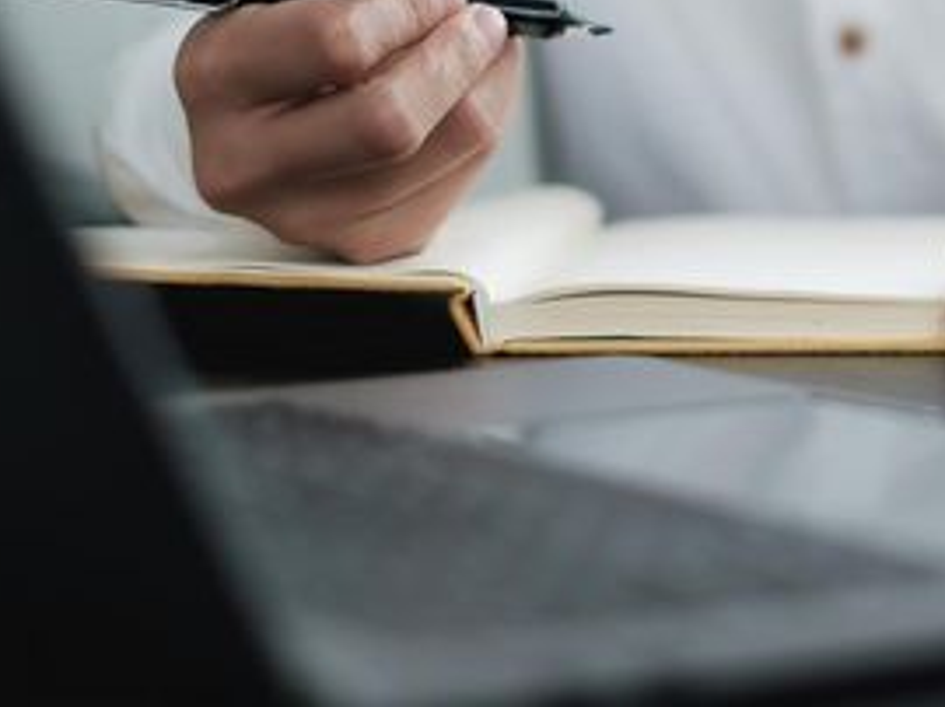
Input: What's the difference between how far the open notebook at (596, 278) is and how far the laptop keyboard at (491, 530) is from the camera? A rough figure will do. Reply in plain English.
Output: Close to 27 cm.
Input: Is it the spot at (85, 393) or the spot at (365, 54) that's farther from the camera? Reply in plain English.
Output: The spot at (365, 54) is further.
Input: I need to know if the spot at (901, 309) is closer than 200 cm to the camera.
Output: yes
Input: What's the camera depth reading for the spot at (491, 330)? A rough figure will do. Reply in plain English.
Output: I'd estimate 87 cm.
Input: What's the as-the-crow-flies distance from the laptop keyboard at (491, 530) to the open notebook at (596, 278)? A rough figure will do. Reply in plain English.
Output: That's roughly 27 cm.
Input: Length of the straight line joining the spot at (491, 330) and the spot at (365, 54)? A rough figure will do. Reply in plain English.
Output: Straight line: 13 cm.
